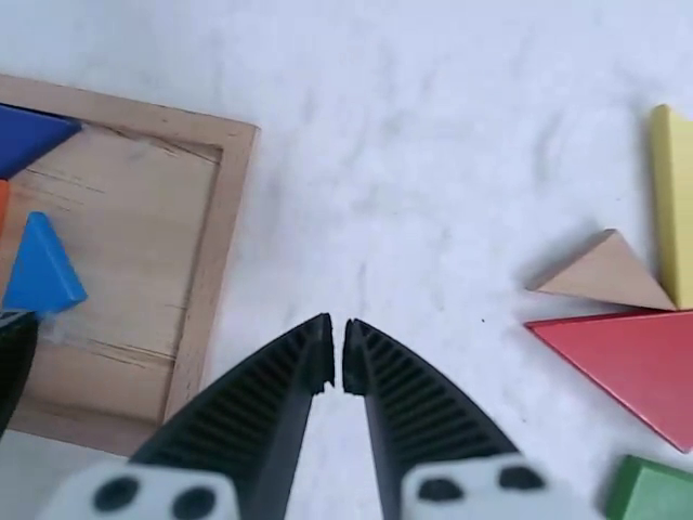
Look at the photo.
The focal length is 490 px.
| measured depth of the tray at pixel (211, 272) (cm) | 17 |
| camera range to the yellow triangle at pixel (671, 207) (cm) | 16 |
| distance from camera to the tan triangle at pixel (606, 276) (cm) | 16 |
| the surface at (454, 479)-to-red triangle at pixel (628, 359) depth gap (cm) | 8 |
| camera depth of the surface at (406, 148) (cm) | 17 |
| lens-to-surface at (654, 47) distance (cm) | 16 |
